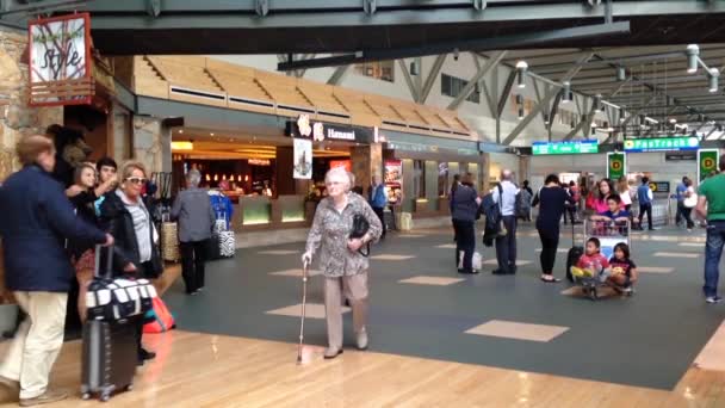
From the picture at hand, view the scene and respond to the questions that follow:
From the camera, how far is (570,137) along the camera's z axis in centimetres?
4022

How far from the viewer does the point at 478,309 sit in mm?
7629

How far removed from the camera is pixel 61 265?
171 inches

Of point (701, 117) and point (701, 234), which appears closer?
point (701, 234)

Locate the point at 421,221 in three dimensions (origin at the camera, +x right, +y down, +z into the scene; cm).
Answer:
(202, 59, 2392)

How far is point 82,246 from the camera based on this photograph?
5.22m

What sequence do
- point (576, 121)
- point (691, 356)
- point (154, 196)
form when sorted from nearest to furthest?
point (691, 356) < point (154, 196) < point (576, 121)

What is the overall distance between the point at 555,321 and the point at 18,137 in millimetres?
5544

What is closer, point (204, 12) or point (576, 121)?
point (204, 12)

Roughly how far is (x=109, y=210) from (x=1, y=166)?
7.42 feet

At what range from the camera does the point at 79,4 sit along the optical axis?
668 cm

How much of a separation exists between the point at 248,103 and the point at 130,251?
11.5 m

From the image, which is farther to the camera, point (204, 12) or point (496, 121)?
point (496, 121)

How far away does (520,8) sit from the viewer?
781 centimetres

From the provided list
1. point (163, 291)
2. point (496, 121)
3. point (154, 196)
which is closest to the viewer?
point (163, 291)

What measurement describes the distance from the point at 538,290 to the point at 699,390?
4.55 metres

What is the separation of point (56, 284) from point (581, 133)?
43.5m

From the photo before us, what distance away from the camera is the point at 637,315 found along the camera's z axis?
7.20 metres

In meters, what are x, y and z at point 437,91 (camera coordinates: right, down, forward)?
(3.14, -4.75, 29.44)

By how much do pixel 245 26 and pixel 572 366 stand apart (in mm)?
5314

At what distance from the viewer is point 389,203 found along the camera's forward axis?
844 inches

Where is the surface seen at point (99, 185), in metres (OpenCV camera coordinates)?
(-2.25, -0.16, 5.98)

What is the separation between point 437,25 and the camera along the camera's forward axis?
813 centimetres
